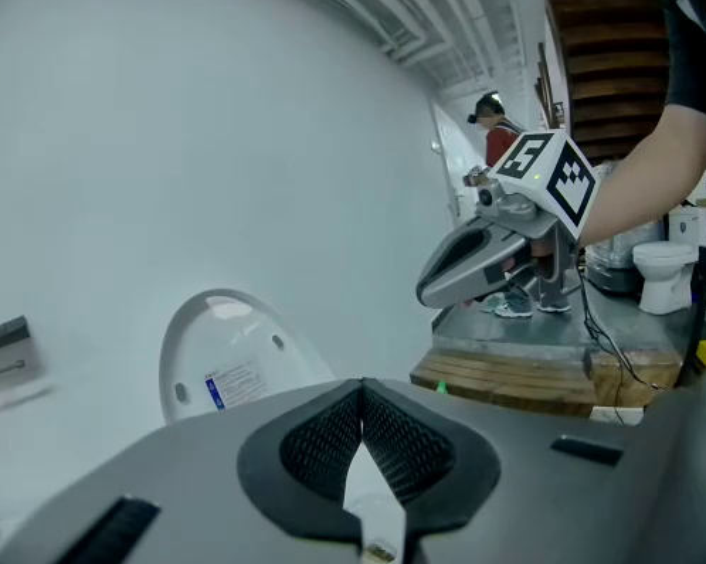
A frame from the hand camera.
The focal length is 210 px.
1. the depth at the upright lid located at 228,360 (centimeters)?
47.7 centimeters
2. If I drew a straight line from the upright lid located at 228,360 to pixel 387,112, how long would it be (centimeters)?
160.8 centimeters
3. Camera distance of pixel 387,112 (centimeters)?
119.3 centimeters
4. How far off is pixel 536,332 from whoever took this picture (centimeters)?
116.8 centimeters
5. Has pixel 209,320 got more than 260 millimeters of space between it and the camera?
Yes
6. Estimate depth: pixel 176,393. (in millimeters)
364 millimeters
